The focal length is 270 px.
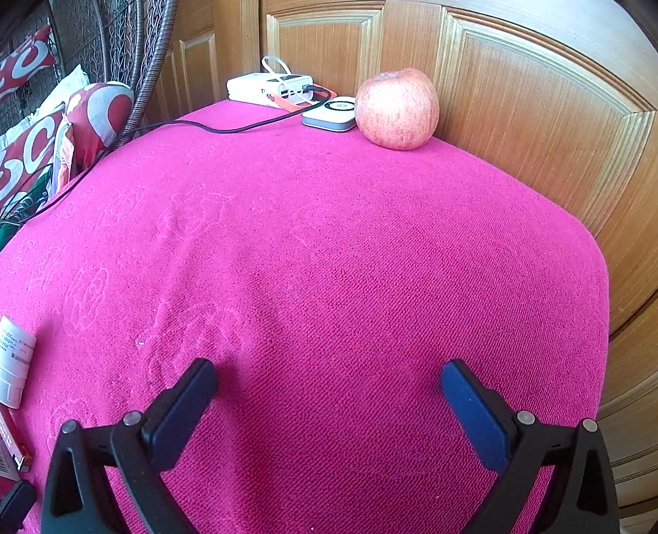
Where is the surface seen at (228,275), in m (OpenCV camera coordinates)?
(-0.058, 0.004, 0.147)

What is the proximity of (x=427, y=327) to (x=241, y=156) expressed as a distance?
0.22 m

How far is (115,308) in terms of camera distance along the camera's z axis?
0.13 metres

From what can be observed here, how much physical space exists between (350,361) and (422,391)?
3.6 cm

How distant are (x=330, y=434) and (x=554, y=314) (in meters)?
0.15

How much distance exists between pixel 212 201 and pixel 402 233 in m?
0.14

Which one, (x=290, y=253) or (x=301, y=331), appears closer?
(x=301, y=331)

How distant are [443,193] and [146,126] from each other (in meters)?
0.43

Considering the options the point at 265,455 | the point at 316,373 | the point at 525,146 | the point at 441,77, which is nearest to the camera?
the point at 265,455

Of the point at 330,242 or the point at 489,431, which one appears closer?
the point at 489,431

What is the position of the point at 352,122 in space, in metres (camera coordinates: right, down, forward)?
(0.026, -0.160, 0.266)

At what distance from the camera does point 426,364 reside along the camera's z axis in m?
0.12

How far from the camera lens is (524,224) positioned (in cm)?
17.8

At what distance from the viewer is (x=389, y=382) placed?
0.11m

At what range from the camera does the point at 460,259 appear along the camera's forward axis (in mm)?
155

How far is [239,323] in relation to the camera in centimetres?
12.8

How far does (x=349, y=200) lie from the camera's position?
18.8cm

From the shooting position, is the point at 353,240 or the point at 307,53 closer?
the point at 353,240

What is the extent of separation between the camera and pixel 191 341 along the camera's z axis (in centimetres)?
12.0

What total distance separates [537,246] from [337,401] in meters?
0.18

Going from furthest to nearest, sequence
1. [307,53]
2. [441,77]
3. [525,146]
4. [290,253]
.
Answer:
[307,53]
[441,77]
[525,146]
[290,253]

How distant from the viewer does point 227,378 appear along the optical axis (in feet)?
0.36

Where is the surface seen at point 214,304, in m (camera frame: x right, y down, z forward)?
(-0.062, 0.020, 0.135)
